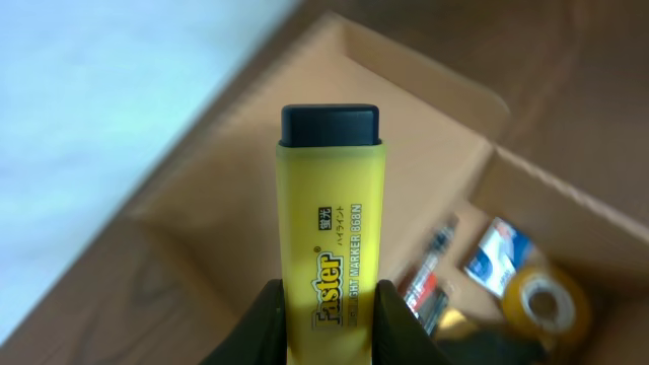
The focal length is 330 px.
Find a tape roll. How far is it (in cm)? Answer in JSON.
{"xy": [546, 305], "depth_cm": 24.6}
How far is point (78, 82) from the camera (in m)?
0.30
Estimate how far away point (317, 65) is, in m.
0.26
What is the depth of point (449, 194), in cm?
21.2
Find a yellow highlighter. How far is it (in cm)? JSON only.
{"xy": [330, 147], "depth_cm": 7.1}
